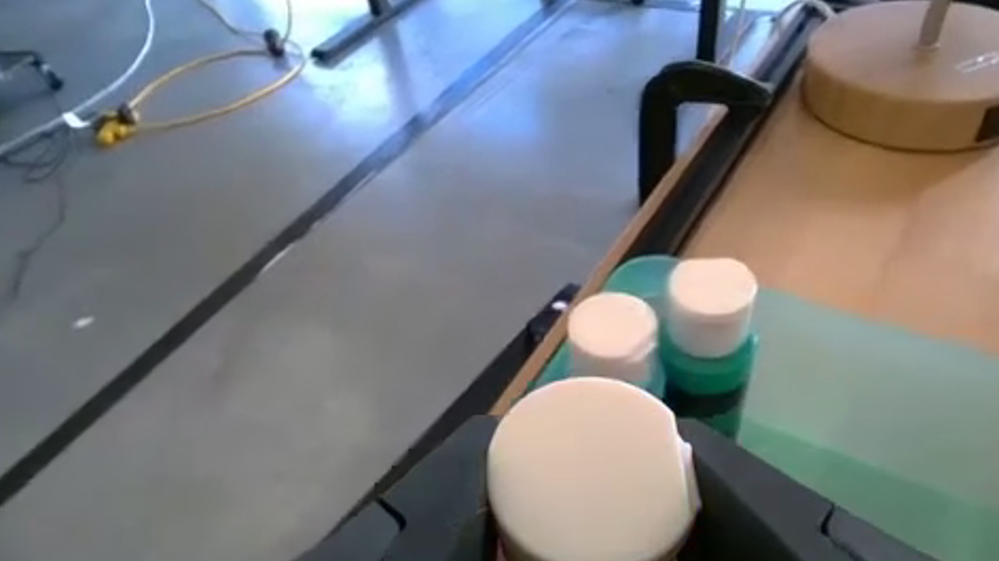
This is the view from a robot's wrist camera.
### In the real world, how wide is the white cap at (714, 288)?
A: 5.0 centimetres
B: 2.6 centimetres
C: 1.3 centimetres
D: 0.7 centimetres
B

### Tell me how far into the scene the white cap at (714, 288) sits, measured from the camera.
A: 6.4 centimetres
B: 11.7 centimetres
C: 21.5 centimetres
C

